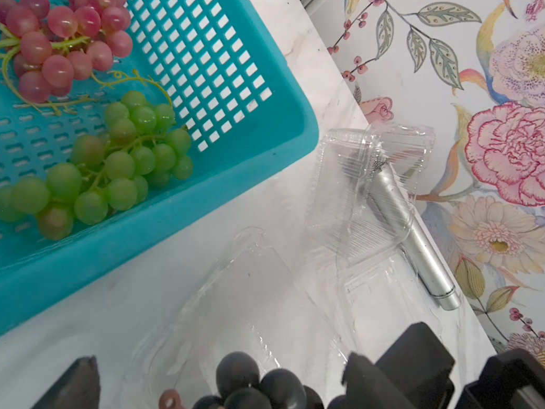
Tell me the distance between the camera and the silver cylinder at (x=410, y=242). Roughly 50.2 centimeters from the viewpoint.
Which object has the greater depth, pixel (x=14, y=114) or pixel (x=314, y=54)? The farther one is pixel (x=314, y=54).
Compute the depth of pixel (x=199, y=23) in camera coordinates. The camera is 26.3 centimeters from pixel (x=199, y=23).
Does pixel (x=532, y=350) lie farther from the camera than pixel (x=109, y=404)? yes
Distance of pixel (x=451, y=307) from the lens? Depth: 51.9 centimeters.
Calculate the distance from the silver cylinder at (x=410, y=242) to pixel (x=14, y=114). Somewhere around 46.7 centimeters.
